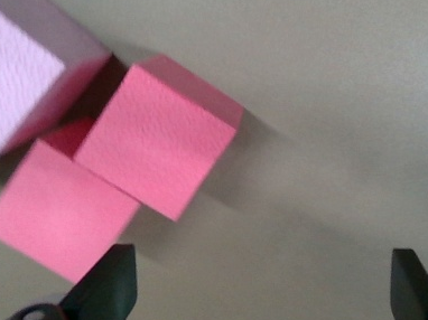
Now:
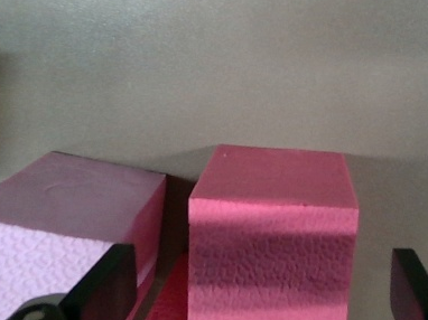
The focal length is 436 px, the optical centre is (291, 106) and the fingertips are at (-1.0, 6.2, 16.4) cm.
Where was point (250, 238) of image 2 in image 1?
[157, 112]
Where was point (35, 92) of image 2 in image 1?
out of view
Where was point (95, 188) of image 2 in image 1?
[61, 29]
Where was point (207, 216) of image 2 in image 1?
[138, 82]
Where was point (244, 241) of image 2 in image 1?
[153, 112]
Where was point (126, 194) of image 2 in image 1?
[80, 45]
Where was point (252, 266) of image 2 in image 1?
[147, 132]
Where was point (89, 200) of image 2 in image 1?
[54, 34]
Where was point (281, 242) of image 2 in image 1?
[176, 125]
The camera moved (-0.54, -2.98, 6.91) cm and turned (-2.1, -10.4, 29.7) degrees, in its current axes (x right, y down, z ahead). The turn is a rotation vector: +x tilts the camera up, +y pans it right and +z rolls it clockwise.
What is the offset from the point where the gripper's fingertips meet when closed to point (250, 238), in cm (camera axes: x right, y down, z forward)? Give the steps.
In image 1: (157, 112)
Lens distortion: small
Corrected for the turn = (157, 112) rotated by (2.1, 10.4, -29.7) degrees = (252, 140)
Disparity in y = 140 - 238 = -98 px
Pixels from centre = 140 - 106 = 34 px
Depth = (focal length * move down - pixels from centre * move ahead) / disparity = (436 * (-2.98) - 34 * 6.91) / (-98) = (-1299.28 - 234.94) / (-98) = -1534.22 / (-98) = 15.7 cm
Right of the camera = (x - centre x) * depth / focal length = (250 - 291) * 15.7 / 436 = -1.5 cm
Down from the camera = (y - centre y) * depth / focal length = (238 - 106) * 15.7 / 436 = 4.8 cm
Offset = (right, down, depth) - fingertips = (-1.5, 4.8, 15.7) - (-1.0, 6.2, 16.4) = (-0.5, -1.4, -0.7) cm
If I closed now, would that point be between the fingertips? maybe
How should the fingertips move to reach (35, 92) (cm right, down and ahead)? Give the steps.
In image 1: out of view, so can't triangulate
Estimated depth ~ 20.7 cm
Right of the camera ~ -12.3 cm
Down from the camera ~ -0.7 cm
Offset = (right, down, depth) - fingertips = (-12.3, -0.7, 20.7) - (-1.0, 6.2, 16.4) = (-11.3, -6.9, 4.3) cm
If I closed now, would that point be between the fingertips? no
